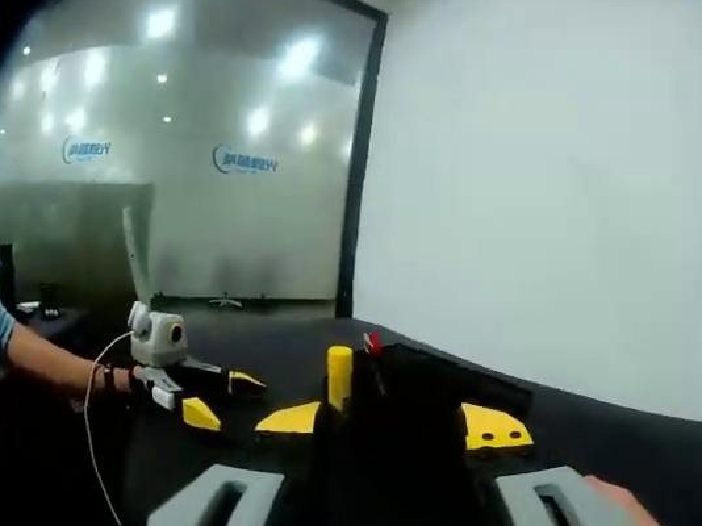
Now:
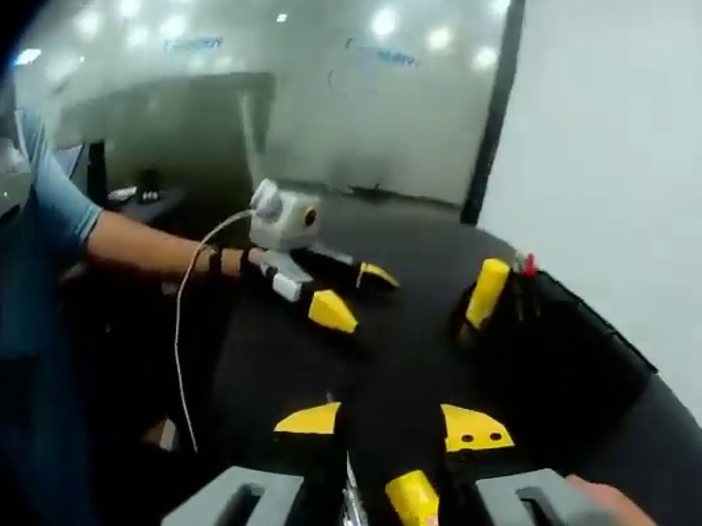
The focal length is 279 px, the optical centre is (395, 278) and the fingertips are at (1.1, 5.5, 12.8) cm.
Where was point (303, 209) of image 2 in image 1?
[167, 326]
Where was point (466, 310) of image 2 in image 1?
[327, 395]
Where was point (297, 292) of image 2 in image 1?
[171, 401]
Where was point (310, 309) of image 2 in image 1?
[184, 415]
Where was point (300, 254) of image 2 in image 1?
[173, 368]
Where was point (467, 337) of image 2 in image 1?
[337, 419]
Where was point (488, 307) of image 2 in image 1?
[343, 388]
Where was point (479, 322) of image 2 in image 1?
[340, 403]
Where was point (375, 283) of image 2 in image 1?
[245, 387]
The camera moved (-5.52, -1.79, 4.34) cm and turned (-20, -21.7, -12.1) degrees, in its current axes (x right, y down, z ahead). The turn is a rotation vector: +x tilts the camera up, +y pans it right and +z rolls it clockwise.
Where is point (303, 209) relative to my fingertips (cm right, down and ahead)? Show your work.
Same point in image 1: (167, 326)
Lens distortion: too large to triangulate
Estimated depth ≈ 29.6 cm
Right of the camera ≈ -10.4 cm
Down from the camera ≈ -7.8 cm
From the fingertips = (right, down, depth) − fingertips = (-10.4, -7.8, 29.6) − (1.1, 5.5, 12.8) = (-11.5, -13.3, 16.8) cm
Would the fingertips close on that exact spot? no
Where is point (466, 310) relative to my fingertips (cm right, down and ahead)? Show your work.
Same point in image 1: (327, 395)
Lens distortion: too large to triangulate
Estimated depth ≈ 33.3 cm
Right of the camera ≈ 8.7 cm
Down from the camera ≈ 3.9 cm
From the fingertips = (right, down, depth) − fingertips = (8.7, 3.9, 33.3) − (1.1, 5.5, 12.8) = (7.6, -1.6, 20.5) cm
Would the fingertips close on that exact spot? no
